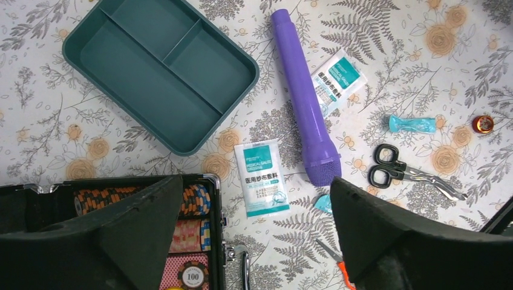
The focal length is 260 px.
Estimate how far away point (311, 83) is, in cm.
33.0
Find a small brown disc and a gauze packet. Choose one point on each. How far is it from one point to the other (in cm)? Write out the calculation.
Small brown disc: pixel (483, 124), depth ~ 36.3 cm
Gauze packet: pixel (261, 179), depth ~ 35.6 cm
Gap across the image ~ 32.2 cm
Depth gap = 36.3 - 35.6 = 0.7 cm
Total distance = sqrt(gap across the image**2 + depth gap**2) = sqrt(32.2**2 + 0.7**2) = 32.2 cm
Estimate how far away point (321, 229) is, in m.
0.363
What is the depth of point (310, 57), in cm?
36.1
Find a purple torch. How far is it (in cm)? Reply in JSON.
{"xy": [304, 96], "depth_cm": 32.7}
